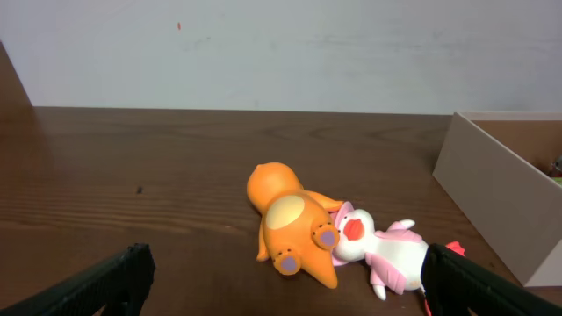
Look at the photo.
Q1. Would a 5.4 centimeters forward shift leave the gripper's fingertips beyond the white duck toy at 392,249?
A. Yes B. No
A1. B. No

Q2. Tell me if the white duck toy at 392,249 is on the left or right side of the fingertips as seen in the image.
A. right B. left
A2. A. right

Q3. To get the orange toy at 299,236 over to the white duck toy at 392,249, would it have to go right or left in the image?
A. right B. left
A3. A. right

